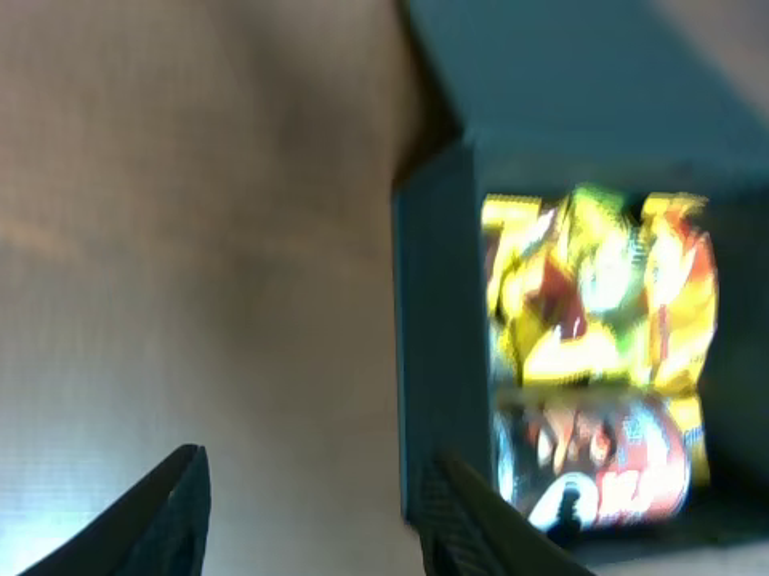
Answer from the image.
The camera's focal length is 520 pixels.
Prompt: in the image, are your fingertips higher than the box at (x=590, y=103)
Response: No.

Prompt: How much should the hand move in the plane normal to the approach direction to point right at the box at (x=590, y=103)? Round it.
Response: The gripper should go 14 centimeters to the right and 4 centimeters up.

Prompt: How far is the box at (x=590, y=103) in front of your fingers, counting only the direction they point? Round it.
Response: 20 centimeters along the approach axis.

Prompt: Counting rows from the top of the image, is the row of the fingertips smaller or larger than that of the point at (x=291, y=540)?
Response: The row number is smaller for the fingertips.

